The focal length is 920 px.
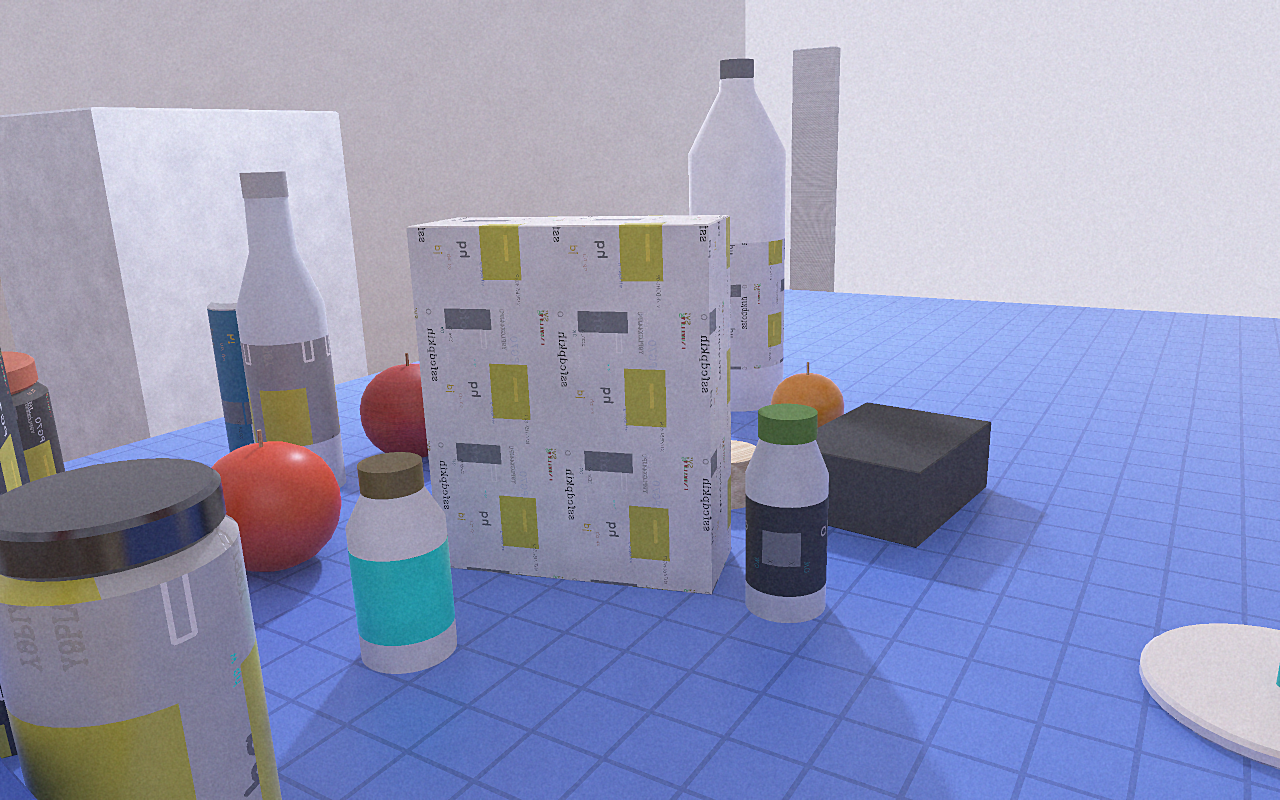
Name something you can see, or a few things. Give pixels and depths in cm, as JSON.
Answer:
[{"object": "bottle", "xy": [786, 517], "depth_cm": 45.9}]

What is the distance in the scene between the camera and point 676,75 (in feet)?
17.68

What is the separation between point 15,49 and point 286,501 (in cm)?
354.6

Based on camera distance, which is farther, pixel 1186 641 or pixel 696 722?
pixel 1186 641

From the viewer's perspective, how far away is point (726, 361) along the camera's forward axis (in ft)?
1.70

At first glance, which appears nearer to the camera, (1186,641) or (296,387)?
(1186,641)

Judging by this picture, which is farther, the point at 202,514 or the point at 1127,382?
the point at 1127,382

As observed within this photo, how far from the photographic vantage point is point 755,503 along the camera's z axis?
467mm

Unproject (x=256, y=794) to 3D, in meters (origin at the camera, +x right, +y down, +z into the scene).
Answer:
(-0.127, 0.131, 0.304)

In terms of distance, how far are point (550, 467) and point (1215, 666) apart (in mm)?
335

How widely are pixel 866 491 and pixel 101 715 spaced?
0.43 meters

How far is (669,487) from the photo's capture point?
1.626 ft

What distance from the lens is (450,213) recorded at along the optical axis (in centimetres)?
449.2

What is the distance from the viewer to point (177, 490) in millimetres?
282

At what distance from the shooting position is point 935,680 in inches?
16.56

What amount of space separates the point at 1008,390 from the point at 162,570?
803 mm

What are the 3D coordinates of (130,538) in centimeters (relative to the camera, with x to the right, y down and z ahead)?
(-14.5, 3.9, 26.0)

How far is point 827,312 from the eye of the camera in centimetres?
132.7
